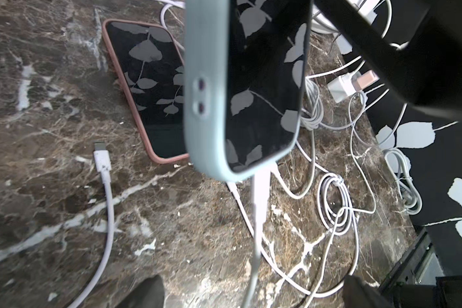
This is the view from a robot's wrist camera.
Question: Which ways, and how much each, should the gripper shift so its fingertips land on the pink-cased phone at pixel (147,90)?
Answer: 0.107 metres left, 0.047 metres up, 0.171 metres forward.

